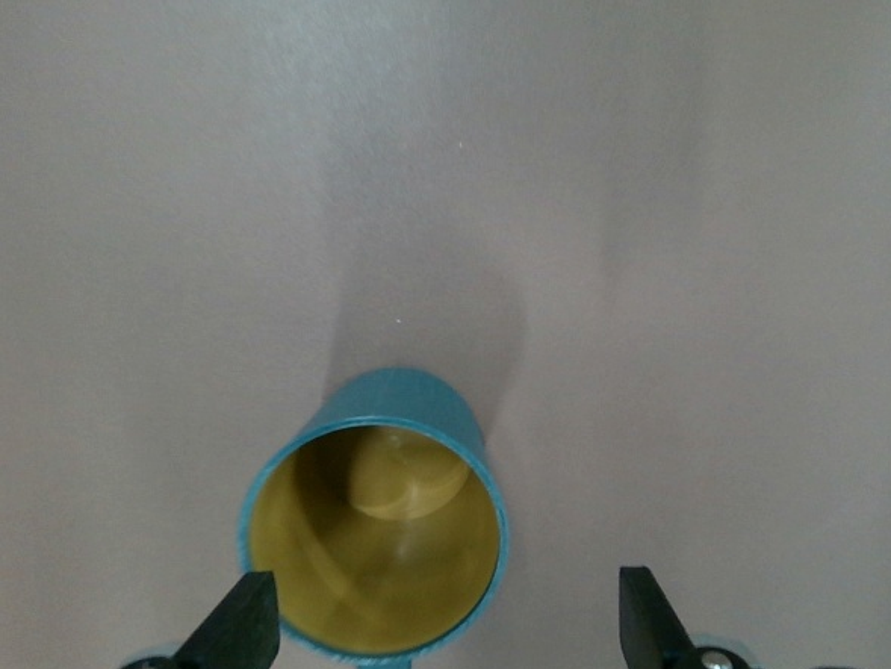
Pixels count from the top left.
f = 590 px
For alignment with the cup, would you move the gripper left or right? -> Left for the cup.
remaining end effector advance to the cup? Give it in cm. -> 10.1 cm.
